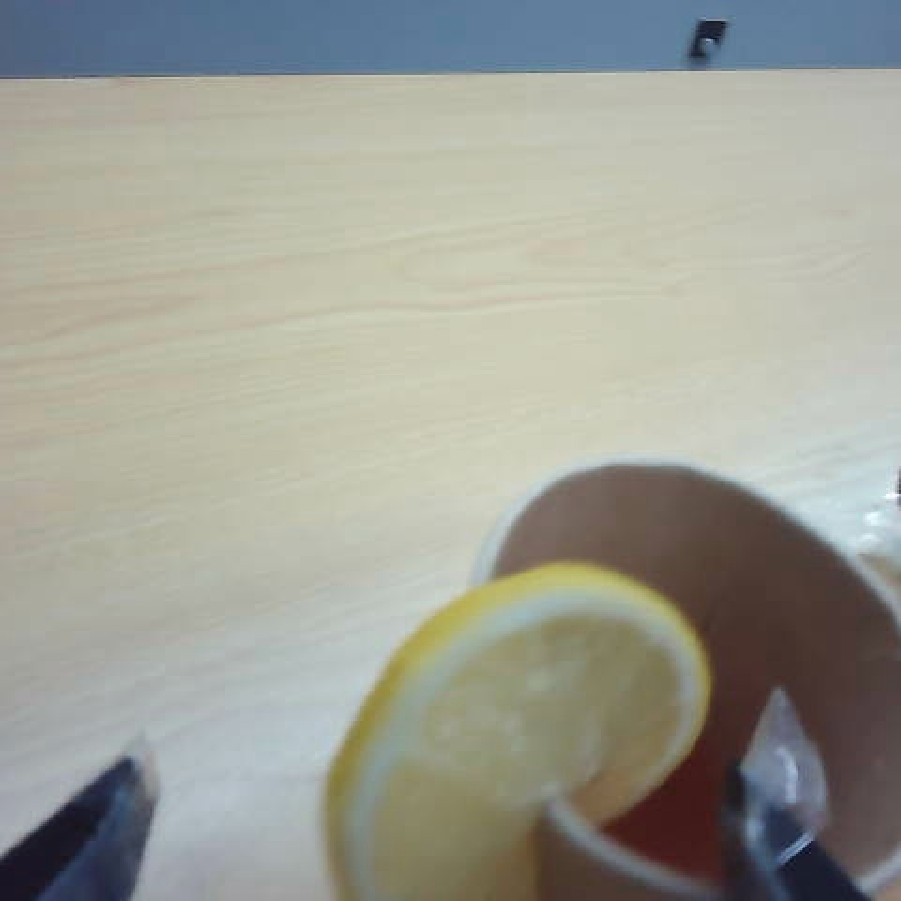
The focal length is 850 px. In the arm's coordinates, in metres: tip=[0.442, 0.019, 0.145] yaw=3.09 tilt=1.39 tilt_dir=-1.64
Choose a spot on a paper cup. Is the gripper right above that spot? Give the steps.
Paper cup: pixel (836, 641)
Where the gripper would land: (425, 812)
Gap right in the image: about 0.068 m
Gap up in the image: about 0.046 m
Image right, in the arm's axes = (cos(yaw), sin(yaw)) = (cos(3.09), sin(3.09)) = (-0.999, 0.052)
Image up, in the arm's axes = (-sin(yaw), cos(yaw)) = (-0.052, -0.999)
Move = gap right * image right + gap up * image up = 0.068 * (-0.999, 0.052) + 0.046 * (-0.052, -0.999) = (-0.070, -0.042) m
Goal = tip + move = (0.442, 0.019) + (-0.070, -0.042) = (0.372, -0.023) m
Distance to move = sqrt((-0.070)^2 + (-0.042)^2) = 0.082 m
Lined up (within 0.02 m)? 0.082 >= 0.02, so no
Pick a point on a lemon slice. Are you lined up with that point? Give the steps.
Lemon slice: pixel (515, 731)
Where the gripper would land: (425, 812)
Gap right in the image: about 0.010 m
Gap up in the image: about 0.010 m
Image right, in the arm's axes = (cos(yaw), sin(yaw)) = (cos(3.09), sin(3.09)) = (-0.999, 0.052)
Image up, in the arm's axes = (-sin(yaw), cos(yaw)) = (-0.052, -0.999)
Move = gap right * image right + gap up * image up = 0.010 * (-0.999, 0.052) + 0.010 * (-0.052, -0.999) = (-0.011, -0.009) m
Goal = tip + move = (0.442, 0.019) + (-0.011, -0.009) = (0.431, 0.010) m
Distance to move = sqrt((-0.011)^2 + (-0.009)^2) = 0.014 m
Lined up (within 0.02 m)? 0.014 < 0.02, so yes
